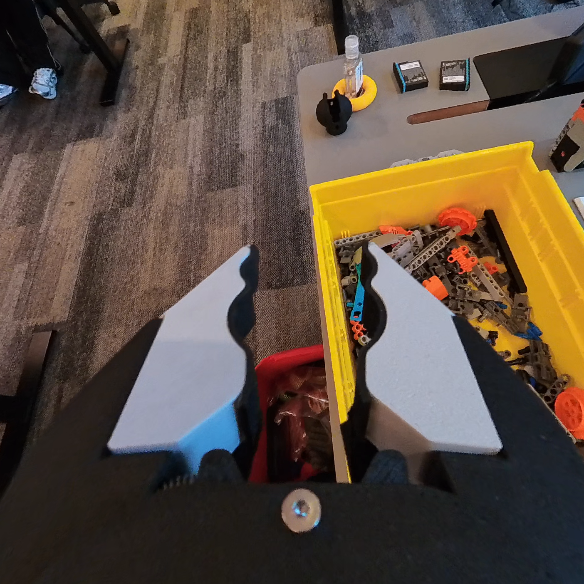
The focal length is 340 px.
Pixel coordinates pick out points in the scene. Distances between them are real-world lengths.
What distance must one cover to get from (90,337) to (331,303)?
1.288 meters

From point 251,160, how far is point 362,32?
953mm

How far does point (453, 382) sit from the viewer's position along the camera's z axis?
2.87 inches

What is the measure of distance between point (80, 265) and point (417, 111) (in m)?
1.452

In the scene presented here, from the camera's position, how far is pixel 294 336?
1.130 meters

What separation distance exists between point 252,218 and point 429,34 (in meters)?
1.285

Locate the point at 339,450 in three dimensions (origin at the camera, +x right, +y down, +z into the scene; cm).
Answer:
(4.3, 14.0, 30.3)

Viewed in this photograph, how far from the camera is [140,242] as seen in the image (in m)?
1.429

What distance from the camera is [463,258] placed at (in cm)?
33.7

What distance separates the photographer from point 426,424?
0.066 meters

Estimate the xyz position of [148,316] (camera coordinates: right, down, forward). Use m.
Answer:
(-0.526, 0.086, 1.283)

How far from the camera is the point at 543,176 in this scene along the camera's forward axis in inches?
11.04

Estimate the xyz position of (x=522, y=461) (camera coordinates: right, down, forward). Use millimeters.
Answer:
(41, 30, 59)

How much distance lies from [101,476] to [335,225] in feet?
1.131

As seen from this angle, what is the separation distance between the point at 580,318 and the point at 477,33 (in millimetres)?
494

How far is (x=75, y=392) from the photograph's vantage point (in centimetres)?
122.7

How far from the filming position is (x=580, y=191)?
36.6 centimetres

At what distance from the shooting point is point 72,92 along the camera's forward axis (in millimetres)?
1956
